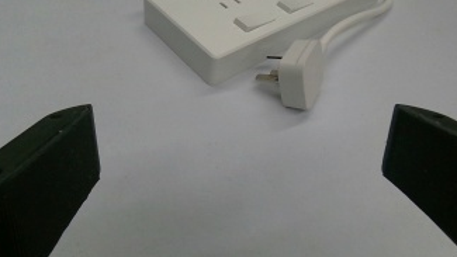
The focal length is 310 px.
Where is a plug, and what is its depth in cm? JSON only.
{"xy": [295, 76], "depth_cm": 17.5}
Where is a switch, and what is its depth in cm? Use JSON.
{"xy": [248, 23], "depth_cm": 20.7}
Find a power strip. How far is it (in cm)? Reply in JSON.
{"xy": [229, 17], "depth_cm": 21.5}
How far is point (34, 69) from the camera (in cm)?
19.7
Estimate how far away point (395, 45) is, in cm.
25.5
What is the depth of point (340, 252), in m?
0.143
